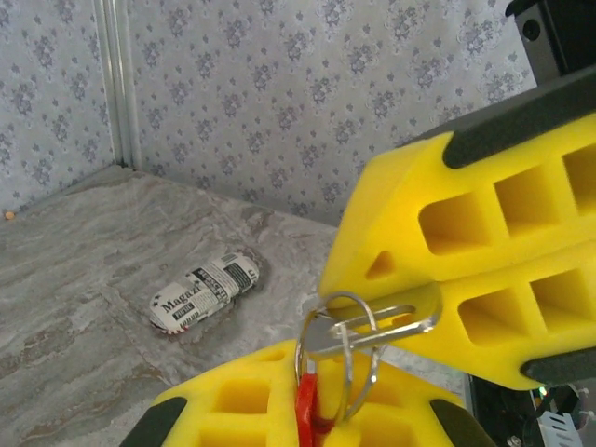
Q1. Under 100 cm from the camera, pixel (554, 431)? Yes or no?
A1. Yes

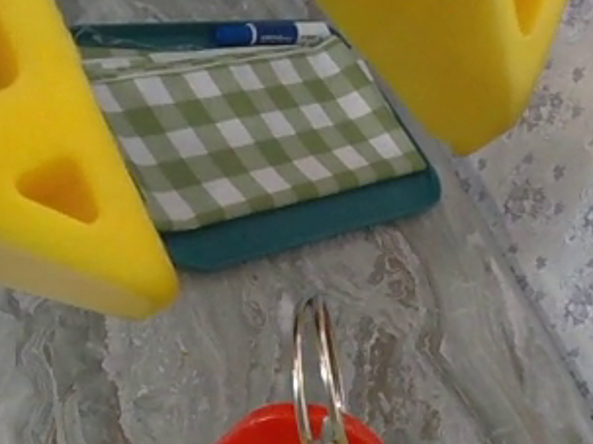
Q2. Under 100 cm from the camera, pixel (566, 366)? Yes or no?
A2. Yes

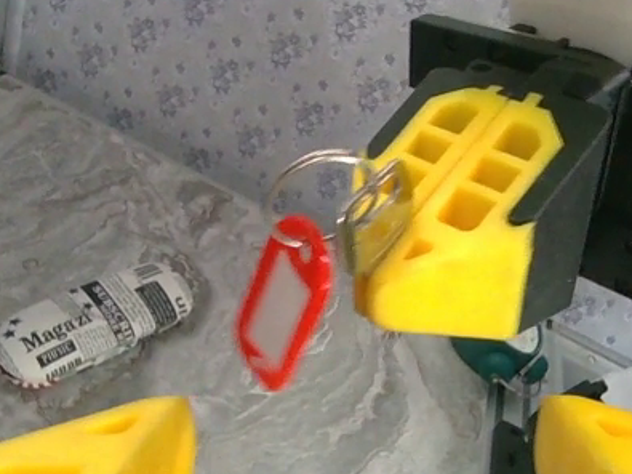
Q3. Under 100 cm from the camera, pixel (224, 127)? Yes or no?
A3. Yes

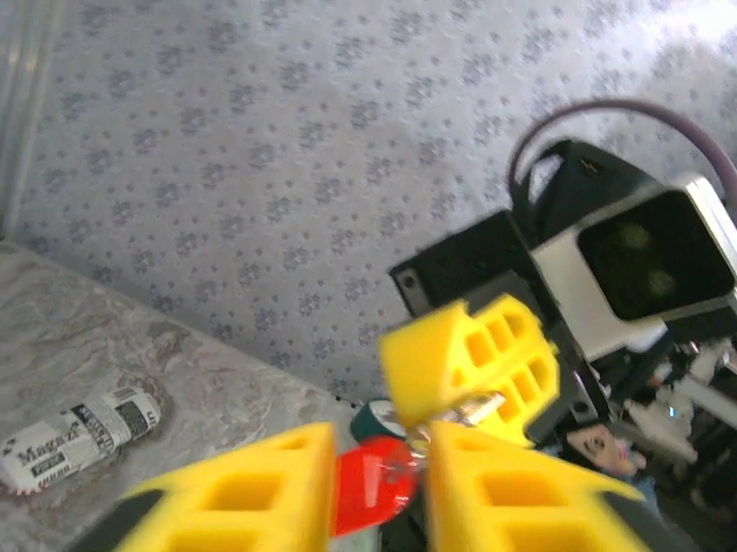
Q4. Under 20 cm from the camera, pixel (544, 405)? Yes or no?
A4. Yes

